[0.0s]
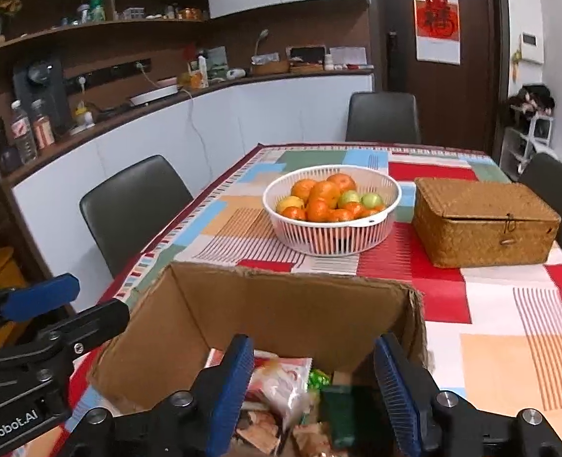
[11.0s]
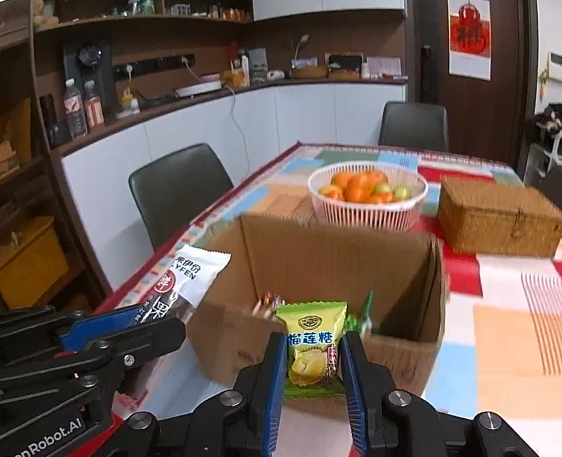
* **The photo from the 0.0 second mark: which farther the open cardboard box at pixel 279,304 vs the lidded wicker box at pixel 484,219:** the lidded wicker box
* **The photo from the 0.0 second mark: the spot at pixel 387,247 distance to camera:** 0.496m
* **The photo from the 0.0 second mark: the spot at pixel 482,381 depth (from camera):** 0.254m
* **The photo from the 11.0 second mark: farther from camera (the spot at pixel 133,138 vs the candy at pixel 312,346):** the spot at pixel 133,138
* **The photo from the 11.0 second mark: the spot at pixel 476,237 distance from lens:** 0.452m
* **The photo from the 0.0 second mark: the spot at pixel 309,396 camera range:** 0.258m
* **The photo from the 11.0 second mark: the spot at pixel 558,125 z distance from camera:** 1.248m
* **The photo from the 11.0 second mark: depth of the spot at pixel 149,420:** 0.060m
